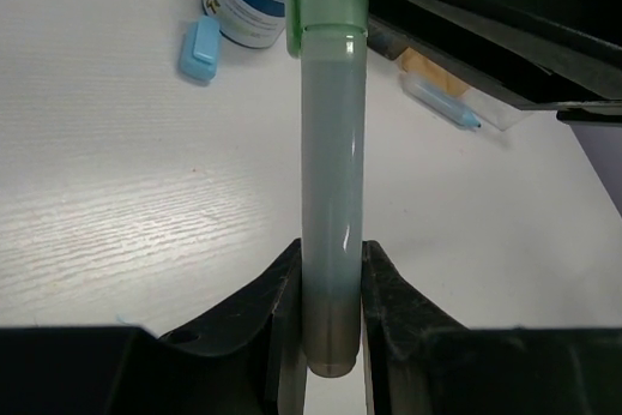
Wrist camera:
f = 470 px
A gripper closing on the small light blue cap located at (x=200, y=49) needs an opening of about 2 centimeters.
